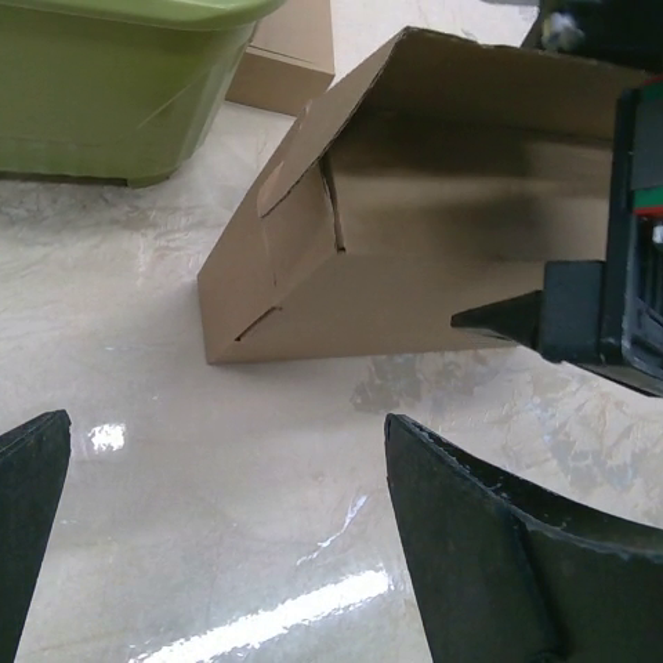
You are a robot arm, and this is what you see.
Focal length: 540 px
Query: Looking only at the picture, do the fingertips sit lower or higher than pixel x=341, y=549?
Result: Higher.
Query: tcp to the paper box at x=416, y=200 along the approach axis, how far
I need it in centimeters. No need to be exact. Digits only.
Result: 8
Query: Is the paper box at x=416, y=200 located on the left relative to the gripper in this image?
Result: No.
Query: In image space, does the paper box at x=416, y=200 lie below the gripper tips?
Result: No.
